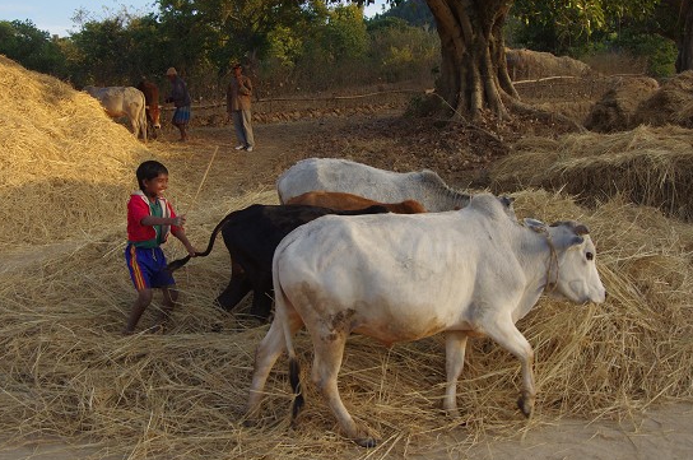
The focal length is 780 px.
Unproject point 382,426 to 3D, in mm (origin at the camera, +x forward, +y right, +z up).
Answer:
(3899, 181, -978)

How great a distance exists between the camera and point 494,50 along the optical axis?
1436cm

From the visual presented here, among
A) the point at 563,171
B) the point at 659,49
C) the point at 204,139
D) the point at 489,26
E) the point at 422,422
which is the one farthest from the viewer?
the point at 659,49

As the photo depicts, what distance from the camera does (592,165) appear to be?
8728 millimetres

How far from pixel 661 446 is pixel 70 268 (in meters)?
4.47

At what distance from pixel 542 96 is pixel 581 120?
15.0ft

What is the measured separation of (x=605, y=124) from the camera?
1235 cm

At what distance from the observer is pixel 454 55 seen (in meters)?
14.1

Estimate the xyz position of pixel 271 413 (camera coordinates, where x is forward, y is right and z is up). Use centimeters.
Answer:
(397, -38, -93)

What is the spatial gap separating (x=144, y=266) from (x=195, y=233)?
222 centimetres

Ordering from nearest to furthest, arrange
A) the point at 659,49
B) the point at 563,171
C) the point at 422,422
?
the point at 422,422 → the point at 563,171 → the point at 659,49

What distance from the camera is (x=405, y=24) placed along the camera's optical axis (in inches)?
1139

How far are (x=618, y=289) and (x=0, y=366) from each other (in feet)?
12.4

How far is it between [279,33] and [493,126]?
887 centimetres

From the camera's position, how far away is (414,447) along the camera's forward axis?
372 centimetres

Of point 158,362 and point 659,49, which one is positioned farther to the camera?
point 659,49

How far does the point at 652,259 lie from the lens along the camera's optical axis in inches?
208

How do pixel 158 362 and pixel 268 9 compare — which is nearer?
pixel 158 362

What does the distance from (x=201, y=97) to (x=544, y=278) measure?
54.6 feet

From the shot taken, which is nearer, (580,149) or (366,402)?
(366,402)

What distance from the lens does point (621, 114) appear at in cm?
1209

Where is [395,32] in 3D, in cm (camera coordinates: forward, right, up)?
(2514, 158, 638)

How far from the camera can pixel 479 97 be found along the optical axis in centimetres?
1367
